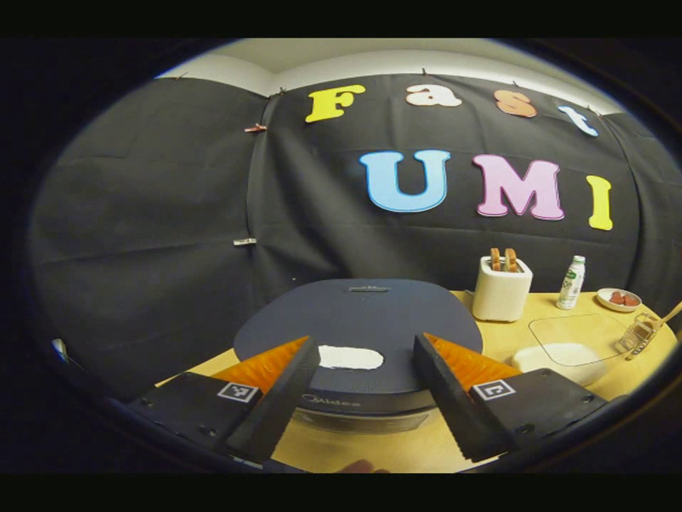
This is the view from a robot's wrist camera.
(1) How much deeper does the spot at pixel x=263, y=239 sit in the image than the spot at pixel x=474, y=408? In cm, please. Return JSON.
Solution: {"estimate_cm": 97.4}
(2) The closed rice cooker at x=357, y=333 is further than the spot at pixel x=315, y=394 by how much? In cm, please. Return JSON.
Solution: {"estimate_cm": 7.2}
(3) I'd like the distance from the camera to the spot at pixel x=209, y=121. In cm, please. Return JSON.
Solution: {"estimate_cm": 69.3}
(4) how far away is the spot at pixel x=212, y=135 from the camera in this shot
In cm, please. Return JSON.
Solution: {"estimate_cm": 73.8}
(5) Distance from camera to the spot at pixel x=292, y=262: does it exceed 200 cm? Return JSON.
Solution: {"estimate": false}
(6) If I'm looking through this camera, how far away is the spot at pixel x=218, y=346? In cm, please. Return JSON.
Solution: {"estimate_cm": 92.6}
